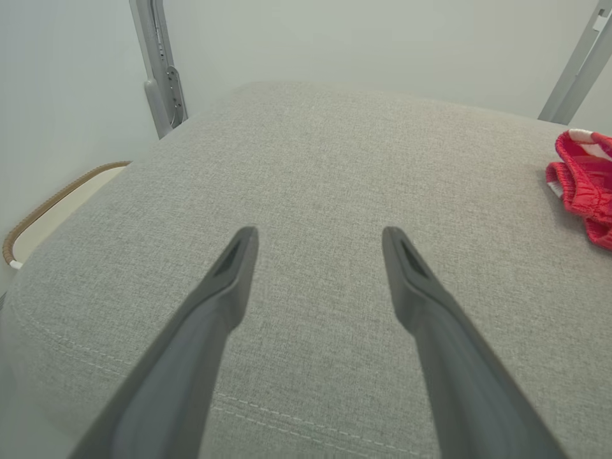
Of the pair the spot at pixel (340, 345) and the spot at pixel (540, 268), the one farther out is the spot at pixel (540, 268).
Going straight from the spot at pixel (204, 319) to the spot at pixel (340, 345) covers 14.2cm.
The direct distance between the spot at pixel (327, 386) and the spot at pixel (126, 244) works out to 17.9cm.
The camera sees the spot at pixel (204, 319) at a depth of 7.1cm.
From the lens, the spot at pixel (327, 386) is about 18.5cm away.
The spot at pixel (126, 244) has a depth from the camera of 23.9cm.
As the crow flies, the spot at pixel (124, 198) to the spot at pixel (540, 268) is 34.7cm.
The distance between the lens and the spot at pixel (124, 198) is 27.7cm.
